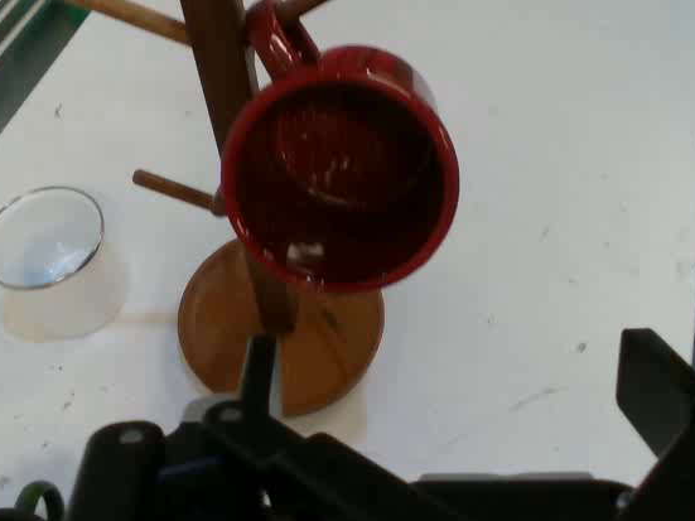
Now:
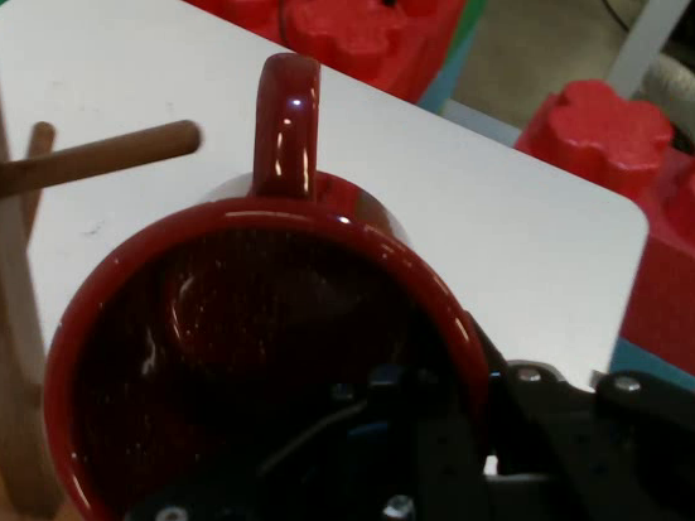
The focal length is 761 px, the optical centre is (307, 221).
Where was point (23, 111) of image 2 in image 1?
[164, 58]
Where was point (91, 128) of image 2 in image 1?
hidden
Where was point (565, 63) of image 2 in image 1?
out of view
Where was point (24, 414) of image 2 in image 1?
hidden
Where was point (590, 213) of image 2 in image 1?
[667, 6]
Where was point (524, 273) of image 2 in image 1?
[619, 70]
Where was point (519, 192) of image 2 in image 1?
[597, 5]
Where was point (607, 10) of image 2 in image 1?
out of view
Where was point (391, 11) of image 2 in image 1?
out of view
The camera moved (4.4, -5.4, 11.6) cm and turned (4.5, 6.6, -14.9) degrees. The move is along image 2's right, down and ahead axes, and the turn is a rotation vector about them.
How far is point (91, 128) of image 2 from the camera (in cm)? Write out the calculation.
Same point in image 1: hidden, so can't triangulate
Estimated depth ≈ 62.5 cm
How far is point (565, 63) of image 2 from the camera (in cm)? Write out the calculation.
Same point in image 1: out of view, so can't triangulate
Estimated depth ≈ 174.5 cm
